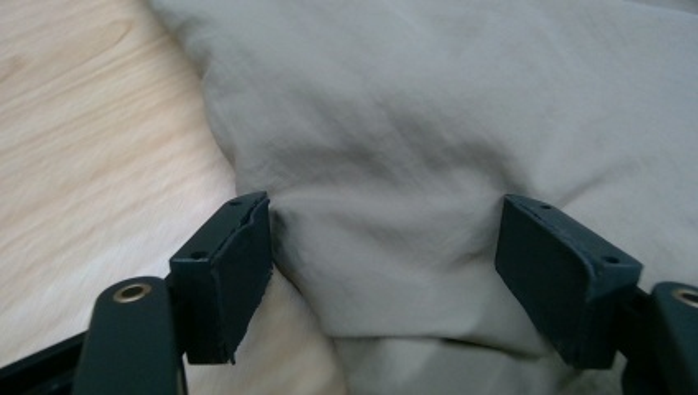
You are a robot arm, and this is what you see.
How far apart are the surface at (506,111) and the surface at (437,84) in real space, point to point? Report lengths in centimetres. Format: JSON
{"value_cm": 2.3}
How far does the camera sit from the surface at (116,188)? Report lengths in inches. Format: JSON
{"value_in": 4.5}
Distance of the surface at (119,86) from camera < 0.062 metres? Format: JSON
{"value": false}
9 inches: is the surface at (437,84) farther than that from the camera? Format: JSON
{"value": false}
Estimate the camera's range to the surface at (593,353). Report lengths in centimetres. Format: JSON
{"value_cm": 6.7}
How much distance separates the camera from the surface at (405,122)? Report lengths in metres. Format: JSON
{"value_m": 0.102}
